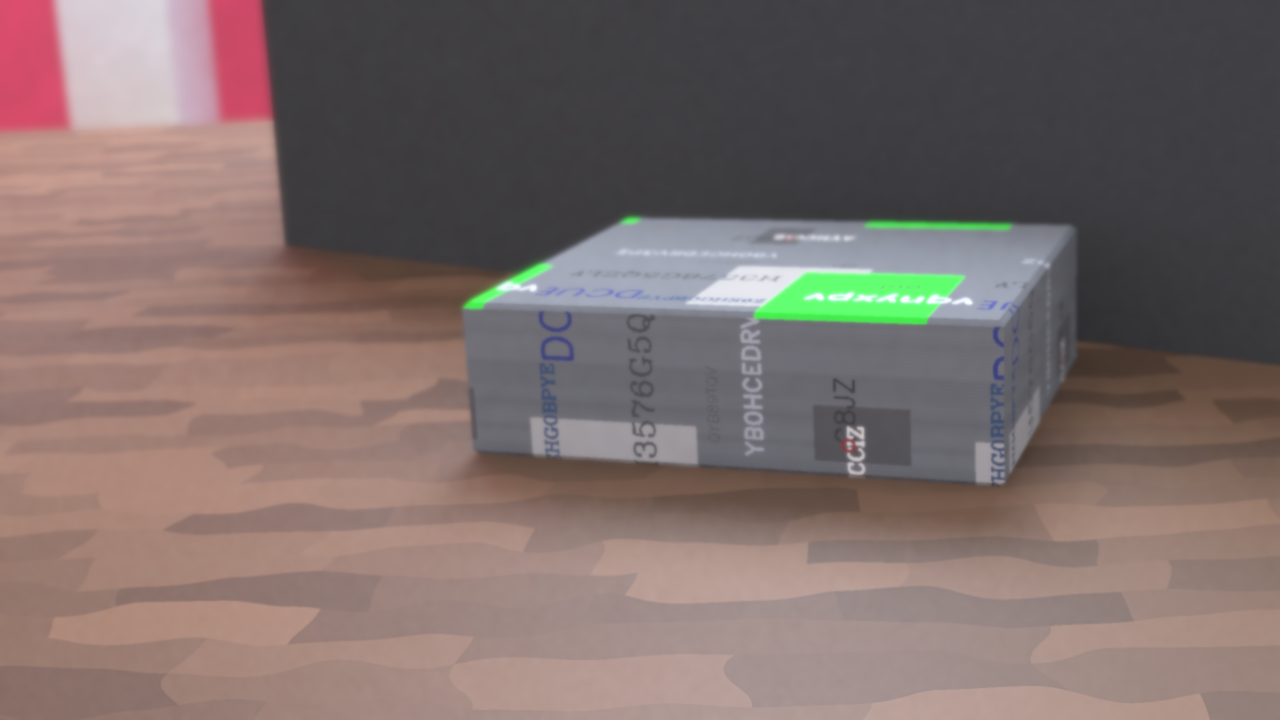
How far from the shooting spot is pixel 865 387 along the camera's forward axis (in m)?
0.281

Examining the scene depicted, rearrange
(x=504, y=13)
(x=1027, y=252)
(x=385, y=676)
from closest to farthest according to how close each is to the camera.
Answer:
(x=385, y=676), (x=1027, y=252), (x=504, y=13)

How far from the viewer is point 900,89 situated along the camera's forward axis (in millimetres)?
368

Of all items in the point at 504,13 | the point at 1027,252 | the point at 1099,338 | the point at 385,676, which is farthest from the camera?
the point at 504,13

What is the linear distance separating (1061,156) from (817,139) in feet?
0.175

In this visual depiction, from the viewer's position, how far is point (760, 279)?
1.005ft

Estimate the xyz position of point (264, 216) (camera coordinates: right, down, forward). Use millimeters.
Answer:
(-106, -40, 538)

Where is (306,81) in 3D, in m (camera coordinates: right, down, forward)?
(-0.083, -0.069, 0.474)

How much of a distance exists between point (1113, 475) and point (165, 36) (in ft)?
10.439

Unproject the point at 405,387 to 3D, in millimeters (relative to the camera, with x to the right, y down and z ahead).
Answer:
(-43, 5, 350)

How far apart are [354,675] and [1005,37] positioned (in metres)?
0.189

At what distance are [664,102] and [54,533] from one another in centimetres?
17.4

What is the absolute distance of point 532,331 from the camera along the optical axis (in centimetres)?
29.8

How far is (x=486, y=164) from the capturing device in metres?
0.442

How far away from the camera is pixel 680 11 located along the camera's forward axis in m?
0.397

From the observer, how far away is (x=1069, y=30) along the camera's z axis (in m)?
0.344

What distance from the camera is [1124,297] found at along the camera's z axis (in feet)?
1.145

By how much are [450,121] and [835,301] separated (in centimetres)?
18.0

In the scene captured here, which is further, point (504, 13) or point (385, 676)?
point (504, 13)

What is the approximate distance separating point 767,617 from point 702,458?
61 mm

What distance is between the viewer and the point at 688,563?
0.254 m

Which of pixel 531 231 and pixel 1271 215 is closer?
pixel 1271 215

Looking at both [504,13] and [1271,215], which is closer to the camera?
[1271,215]
